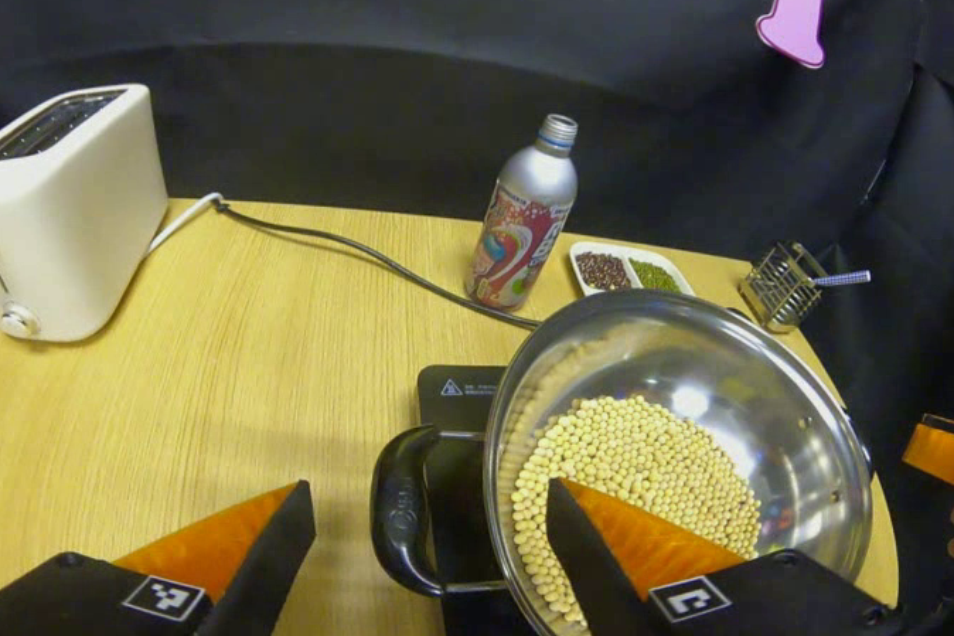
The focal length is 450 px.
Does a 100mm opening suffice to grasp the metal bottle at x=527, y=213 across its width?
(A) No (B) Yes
B
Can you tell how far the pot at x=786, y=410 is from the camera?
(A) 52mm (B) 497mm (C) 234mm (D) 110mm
C
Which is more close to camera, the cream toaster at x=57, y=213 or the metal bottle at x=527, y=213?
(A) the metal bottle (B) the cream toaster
B
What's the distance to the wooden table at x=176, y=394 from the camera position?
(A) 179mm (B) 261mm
B
